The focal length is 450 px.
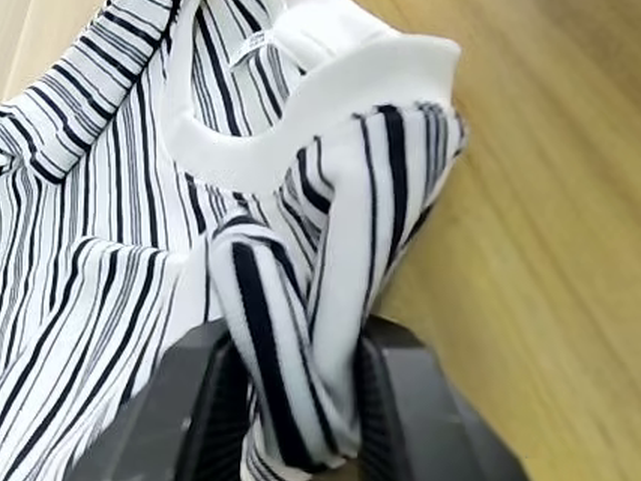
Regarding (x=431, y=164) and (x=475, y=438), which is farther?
(x=431, y=164)

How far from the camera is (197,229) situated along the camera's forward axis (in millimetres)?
141

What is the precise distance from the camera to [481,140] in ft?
0.398

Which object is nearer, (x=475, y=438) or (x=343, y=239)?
(x=475, y=438)

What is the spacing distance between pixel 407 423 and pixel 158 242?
4.36 inches

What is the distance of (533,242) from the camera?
0.103 m

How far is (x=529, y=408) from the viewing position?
0.295 feet

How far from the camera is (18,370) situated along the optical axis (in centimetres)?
14.7

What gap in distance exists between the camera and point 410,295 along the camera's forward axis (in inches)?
4.35

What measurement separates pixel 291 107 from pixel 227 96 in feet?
0.165

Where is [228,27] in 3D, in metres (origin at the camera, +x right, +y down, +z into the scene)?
(-0.037, -0.084, 0.186)

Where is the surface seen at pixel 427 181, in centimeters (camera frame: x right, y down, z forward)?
(2.1, -1.1, 9.2)

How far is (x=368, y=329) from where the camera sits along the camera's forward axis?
77mm

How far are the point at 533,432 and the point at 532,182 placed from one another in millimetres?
55

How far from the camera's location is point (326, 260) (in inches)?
3.22

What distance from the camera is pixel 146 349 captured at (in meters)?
0.120

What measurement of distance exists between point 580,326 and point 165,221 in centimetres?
12.1

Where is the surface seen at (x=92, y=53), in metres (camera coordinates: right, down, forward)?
(-0.119, -0.097, 0.238)

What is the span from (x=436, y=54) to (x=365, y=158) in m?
0.035

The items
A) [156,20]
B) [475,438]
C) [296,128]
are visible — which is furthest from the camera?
[156,20]

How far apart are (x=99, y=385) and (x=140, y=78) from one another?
6.06 inches

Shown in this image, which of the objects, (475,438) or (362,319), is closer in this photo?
(475,438)

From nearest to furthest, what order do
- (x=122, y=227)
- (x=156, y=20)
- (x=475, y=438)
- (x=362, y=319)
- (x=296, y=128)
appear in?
(x=475, y=438)
(x=362, y=319)
(x=296, y=128)
(x=122, y=227)
(x=156, y=20)
